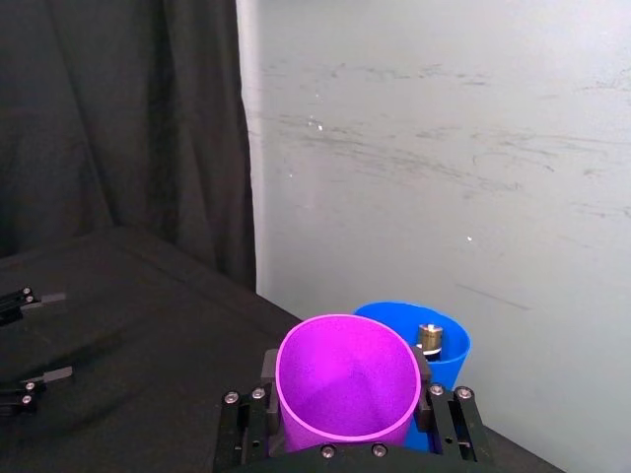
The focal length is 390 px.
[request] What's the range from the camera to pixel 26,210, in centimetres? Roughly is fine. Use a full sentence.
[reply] In camera coordinates, pixel 26,210 has a depth of 68 cm.
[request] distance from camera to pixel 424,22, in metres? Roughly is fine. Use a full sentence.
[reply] Relative to the camera, pixel 424,22 sits at a depth of 0.56 m.
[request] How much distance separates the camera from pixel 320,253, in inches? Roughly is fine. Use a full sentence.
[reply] In this image, the depth of pixel 320,253 is roughly 35 in.
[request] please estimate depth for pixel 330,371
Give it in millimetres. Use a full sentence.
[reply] The distance from the camera to pixel 330,371 is 169 mm.
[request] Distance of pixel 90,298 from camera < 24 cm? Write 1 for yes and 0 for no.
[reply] 0
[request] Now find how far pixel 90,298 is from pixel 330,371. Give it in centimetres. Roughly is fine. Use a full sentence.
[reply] Pixel 330,371 and pixel 90,298 are 51 cm apart.
